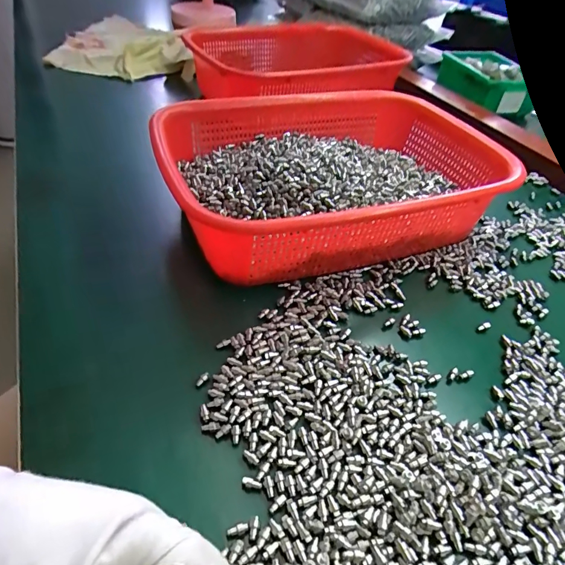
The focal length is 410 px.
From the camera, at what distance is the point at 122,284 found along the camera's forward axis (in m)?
1.059

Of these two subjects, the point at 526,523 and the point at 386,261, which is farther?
the point at 386,261

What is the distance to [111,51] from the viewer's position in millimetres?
626

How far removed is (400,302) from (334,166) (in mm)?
132

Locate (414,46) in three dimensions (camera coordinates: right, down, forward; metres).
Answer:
(0.245, -0.437, 0.759)

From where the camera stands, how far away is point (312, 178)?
0.333m

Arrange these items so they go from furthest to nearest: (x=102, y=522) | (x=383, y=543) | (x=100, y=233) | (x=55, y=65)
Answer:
(x=100, y=233) > (x=55, y=65) > (x=383, y=543) > (x=102, y=522)

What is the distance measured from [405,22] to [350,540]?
30.87 inches

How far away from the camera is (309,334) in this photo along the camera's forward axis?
0.909ft

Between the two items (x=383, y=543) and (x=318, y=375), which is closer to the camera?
(x=383, y=543)

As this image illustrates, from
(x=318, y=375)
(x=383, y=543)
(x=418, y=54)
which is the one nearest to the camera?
(x=383, y=543)

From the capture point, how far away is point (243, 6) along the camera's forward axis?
117.0 cm

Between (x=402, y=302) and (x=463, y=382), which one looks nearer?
(x=463, y=382)

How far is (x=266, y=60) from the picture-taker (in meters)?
0.700

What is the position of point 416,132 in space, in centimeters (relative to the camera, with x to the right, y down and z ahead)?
(14.3, -16.0, 43.6)

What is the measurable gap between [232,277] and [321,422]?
123mm

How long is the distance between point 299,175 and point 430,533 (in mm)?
255

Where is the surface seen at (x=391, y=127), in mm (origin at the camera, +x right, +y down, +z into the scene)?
(126, -179, 472)

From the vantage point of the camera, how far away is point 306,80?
0.495m

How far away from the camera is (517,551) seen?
0.632ft

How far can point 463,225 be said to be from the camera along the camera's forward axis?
34.7cm

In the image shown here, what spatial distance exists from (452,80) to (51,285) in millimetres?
994

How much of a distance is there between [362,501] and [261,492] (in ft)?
0.165
